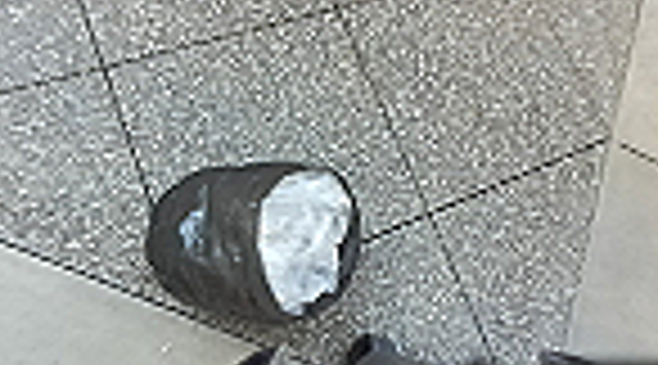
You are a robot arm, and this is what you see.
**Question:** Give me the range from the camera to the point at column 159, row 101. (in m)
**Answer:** 0.894 m

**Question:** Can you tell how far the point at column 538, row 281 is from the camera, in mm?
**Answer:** 961 mm

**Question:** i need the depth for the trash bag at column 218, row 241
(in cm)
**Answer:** 64.1 cm

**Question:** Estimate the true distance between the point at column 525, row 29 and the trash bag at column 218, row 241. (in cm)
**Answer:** 100.7 cm

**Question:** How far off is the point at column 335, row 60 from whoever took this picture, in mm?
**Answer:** 992 mm

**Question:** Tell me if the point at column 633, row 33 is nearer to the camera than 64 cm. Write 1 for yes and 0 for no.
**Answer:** 0

